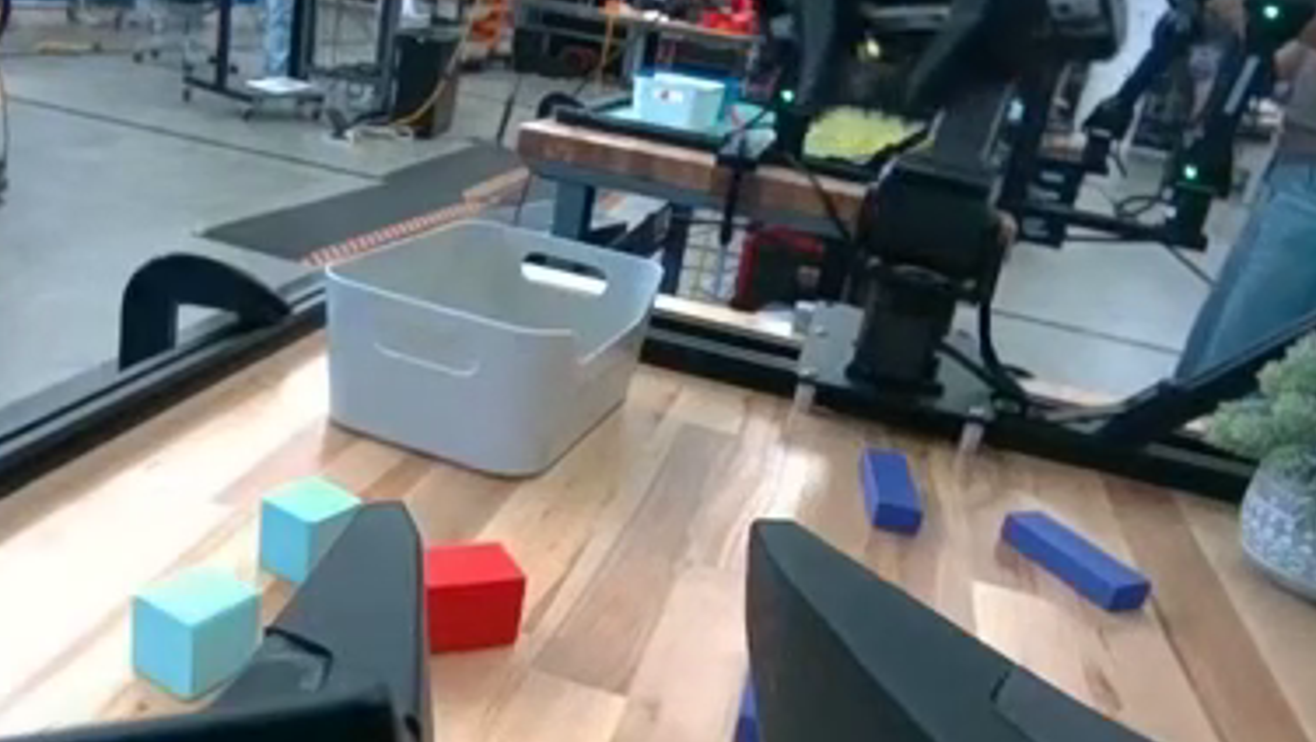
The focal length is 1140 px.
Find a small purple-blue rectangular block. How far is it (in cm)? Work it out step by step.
Pixel: (1104, 579)
Edge pixels: (1010, 519), (1142, 605)
Span in the image = sqrt((1142 - 1010)^2 + (605 - 519)^2) = 158 px
Physical span ≈ 7.4 cm
Distance = focal length * physical span / span in the image = 1140 * 7.4 / 158 = 53.4 cm
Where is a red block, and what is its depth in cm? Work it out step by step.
Pixel: (474, 579)
Edge pixels: (472, 543), (478, 648)
Span in the image = sqrt((478 - 472)^2 + (648 - 543)^2) = 105 px
Physical span ≈ 3.9 cm
Distance = focal length * physical span / span in the image = 1140 * 3.9 / 105 = 42.3 cm
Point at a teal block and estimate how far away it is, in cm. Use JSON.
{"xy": [194, 610], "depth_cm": 36.8}
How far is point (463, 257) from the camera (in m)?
0.693
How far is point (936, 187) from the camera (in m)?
0.690
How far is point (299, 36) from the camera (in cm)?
473.2
